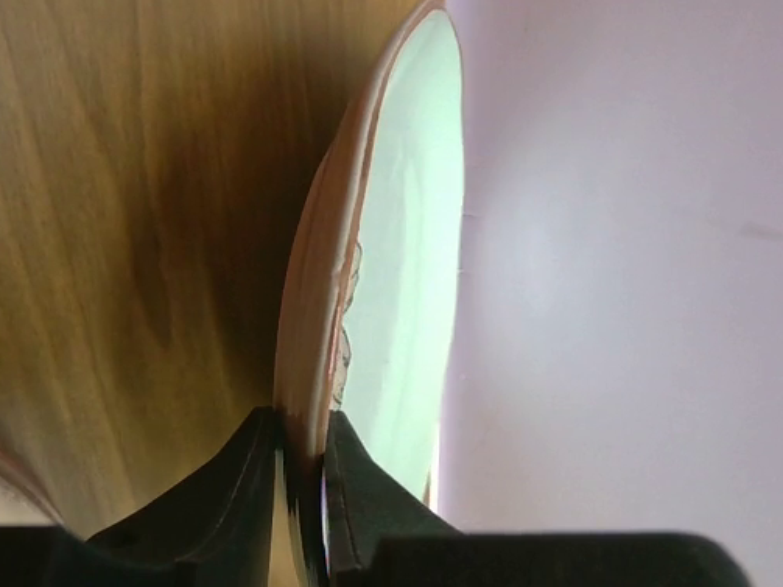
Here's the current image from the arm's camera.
1. Do I correct left or right to get aligned with the round plate at pixel (365, 330)?
right
2. How far ahead of your fingertips is the round plate at pixel (365, 330), counting only the way the gripper faces (centimetres)? Digits only.
5.5
